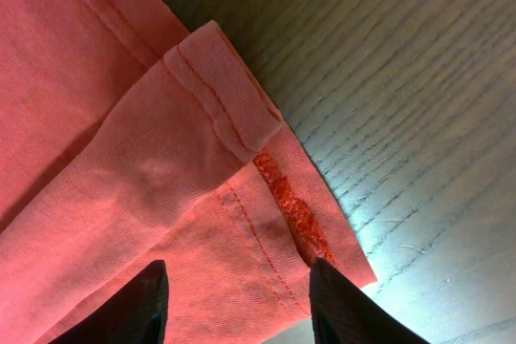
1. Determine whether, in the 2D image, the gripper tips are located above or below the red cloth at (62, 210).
In the 2D image, the gripper tips are below the red cloth at (62, 210).
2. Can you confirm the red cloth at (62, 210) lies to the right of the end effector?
No.
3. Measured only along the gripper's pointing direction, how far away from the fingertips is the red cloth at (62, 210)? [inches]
About 1.0in, forward only.
